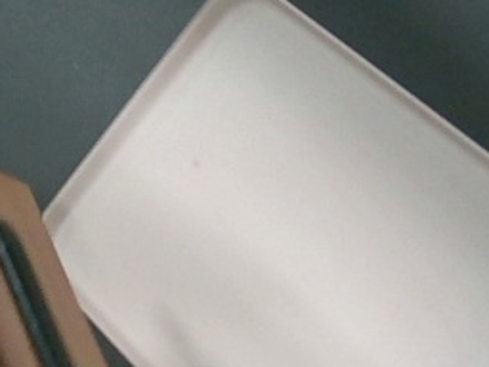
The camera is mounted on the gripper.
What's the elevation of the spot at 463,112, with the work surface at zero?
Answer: approx. 0.0 inches
